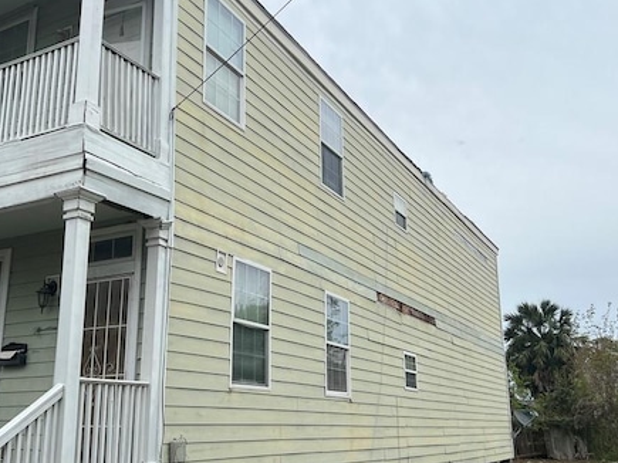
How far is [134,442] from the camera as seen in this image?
5.87 meters

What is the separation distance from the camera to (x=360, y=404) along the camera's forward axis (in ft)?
33.9

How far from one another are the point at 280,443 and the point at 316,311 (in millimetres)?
2046

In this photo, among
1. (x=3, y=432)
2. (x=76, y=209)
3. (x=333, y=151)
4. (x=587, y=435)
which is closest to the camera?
(x=3, y=432)

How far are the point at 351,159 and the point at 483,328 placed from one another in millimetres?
8867

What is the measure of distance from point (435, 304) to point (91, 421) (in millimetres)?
10174

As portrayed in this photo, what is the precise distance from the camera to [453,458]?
14416 millimetres

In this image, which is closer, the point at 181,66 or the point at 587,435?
the point at 181,66

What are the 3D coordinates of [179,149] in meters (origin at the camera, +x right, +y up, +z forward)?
(-1.38, 0.87, 6.96)

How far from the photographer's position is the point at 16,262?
7526 mm

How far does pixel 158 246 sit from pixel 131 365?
1.19 m

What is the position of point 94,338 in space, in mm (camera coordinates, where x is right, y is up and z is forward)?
(-2221, -1110, 6637)

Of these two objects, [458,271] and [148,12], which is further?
[458,271]

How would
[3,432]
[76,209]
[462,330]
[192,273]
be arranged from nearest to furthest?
[3,432]
[76,209]
[192,273]
[462,330]

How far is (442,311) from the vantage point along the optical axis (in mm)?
15067

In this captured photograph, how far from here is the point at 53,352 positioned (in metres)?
6.90

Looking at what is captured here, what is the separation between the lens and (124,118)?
20.5 ft

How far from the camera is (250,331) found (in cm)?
780

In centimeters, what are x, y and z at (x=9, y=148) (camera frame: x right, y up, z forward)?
(-281, 78, 599)

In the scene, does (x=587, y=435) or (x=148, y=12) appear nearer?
(x=148, y=12)

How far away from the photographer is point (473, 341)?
17.3 m

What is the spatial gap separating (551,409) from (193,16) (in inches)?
1114

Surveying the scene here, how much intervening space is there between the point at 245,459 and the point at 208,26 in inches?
200
